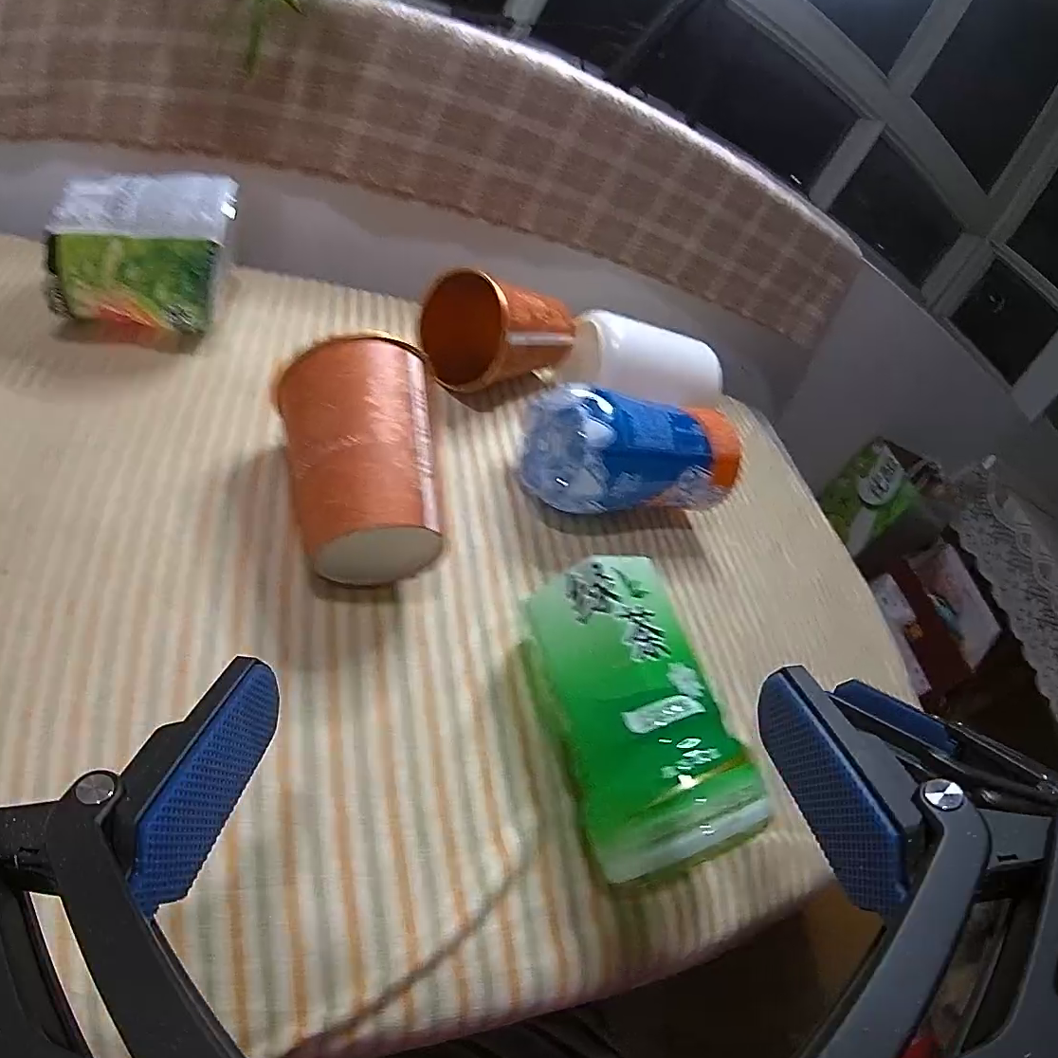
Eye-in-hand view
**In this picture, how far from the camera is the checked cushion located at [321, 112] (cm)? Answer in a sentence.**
The range from the camera to the checked cushion located at [321, 112] is 31.3 centimetres.

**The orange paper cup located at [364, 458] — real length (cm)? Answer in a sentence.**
Measured end to end, the orange paper cup located at [364, 458] is approximately 10.2 centimetres.

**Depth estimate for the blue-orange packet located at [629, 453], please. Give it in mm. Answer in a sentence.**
The camera sees the blue-orange packet located at [629, 453] at a depth of 284 millimetres.

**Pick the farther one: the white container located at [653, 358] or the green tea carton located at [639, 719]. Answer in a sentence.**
Ranking the white container located at [653, 358] and the green tea carton located at [639, 719] by depth, the farther comes out as the white container.

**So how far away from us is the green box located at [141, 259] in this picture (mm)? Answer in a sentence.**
The camera is separated from the green box located at [141, 259] by 221 millimetres.

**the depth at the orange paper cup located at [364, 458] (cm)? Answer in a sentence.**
The estimated depth of the orange paper cup located at [364, 458] from the camera is 20.5 centimetres.

